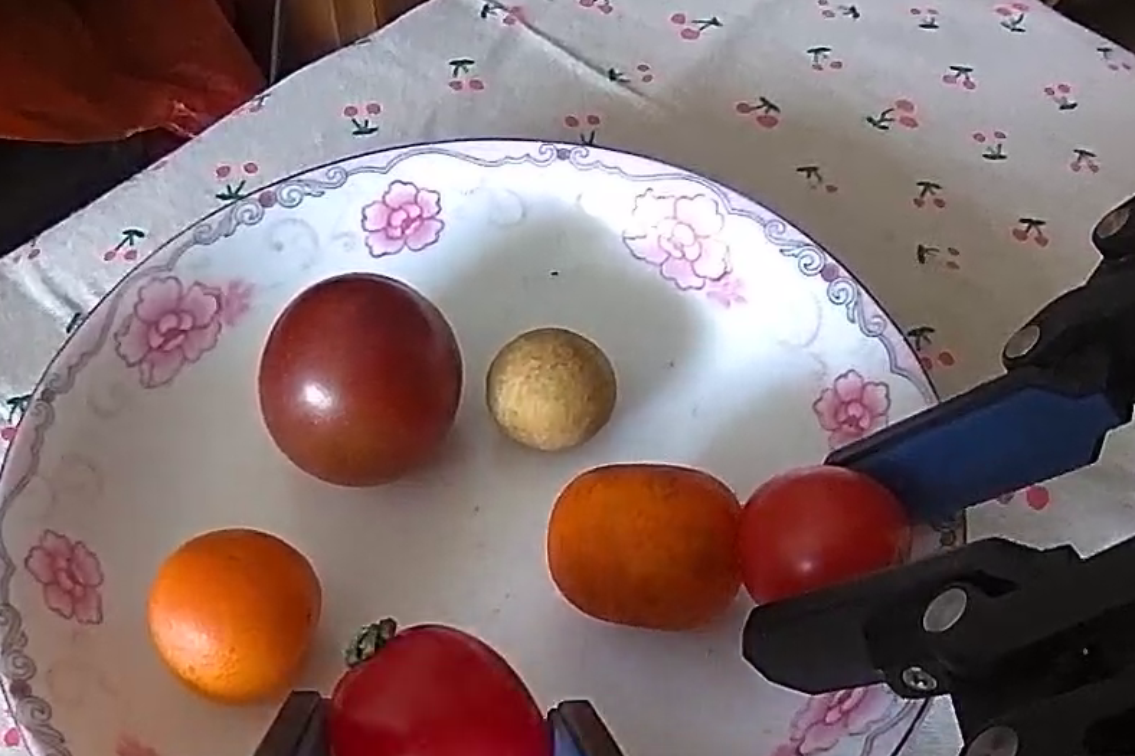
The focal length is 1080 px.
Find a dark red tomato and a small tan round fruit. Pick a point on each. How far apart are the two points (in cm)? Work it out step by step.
Dark red tomato: at (362, 379), depth ~ 20.1 cm
Small tan round fruit: at (549, 390), depth ~ 21.0 cm
Gap across the image ~ 3.6 cm
Depth gap = 21.0 - 20.1 = 0.9 cm
Total distance = sqrt(gap across the image**2 + depth gap**2) = sqrt(3.6**2 + 0.9**2) = 3.7 cm
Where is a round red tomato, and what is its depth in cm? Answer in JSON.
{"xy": [818, 523], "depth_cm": 16.4}
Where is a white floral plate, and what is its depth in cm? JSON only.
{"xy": [576, 251], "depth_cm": 24.6}
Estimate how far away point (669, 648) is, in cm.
19.6
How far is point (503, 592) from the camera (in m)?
0.208
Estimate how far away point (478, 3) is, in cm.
31.5
